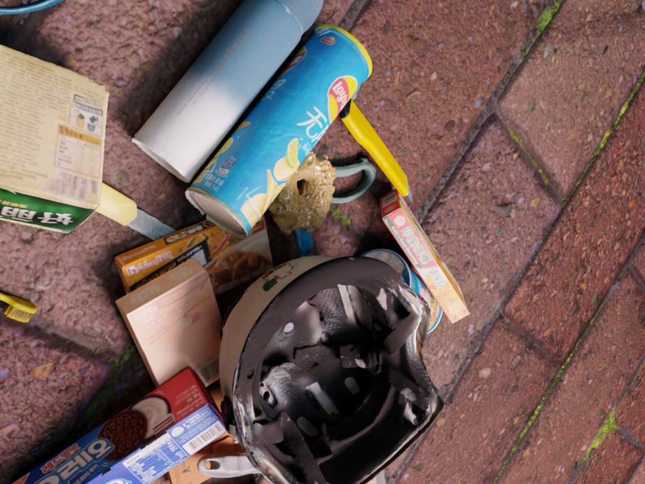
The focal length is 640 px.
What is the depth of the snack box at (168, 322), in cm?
64.0
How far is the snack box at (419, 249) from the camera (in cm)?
75.9
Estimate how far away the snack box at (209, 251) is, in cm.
64.7
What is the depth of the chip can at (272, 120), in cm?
60.5
